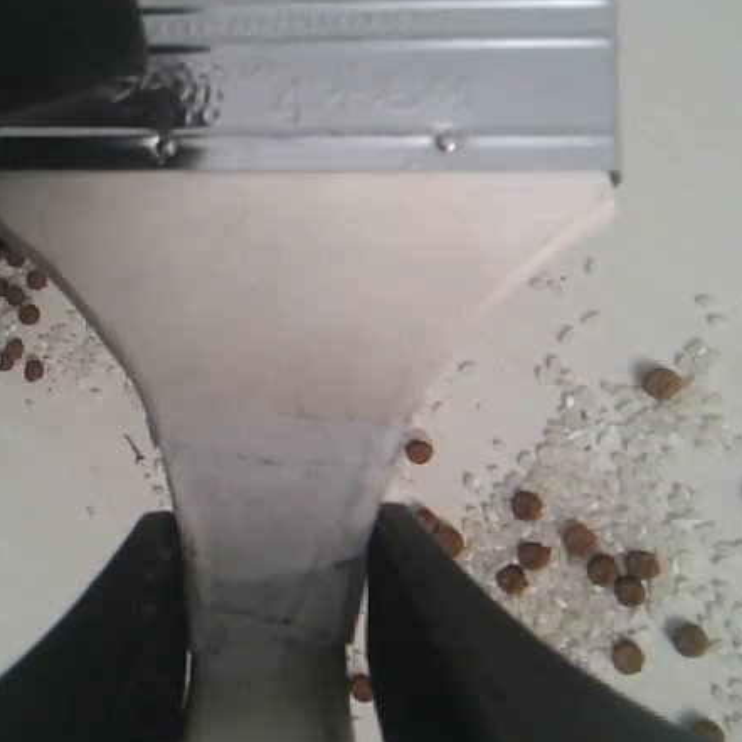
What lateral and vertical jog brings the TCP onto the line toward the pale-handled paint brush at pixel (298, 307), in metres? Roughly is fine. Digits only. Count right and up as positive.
[0.00, 0.04]
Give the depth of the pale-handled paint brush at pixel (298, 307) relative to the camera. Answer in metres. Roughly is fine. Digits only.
0.09
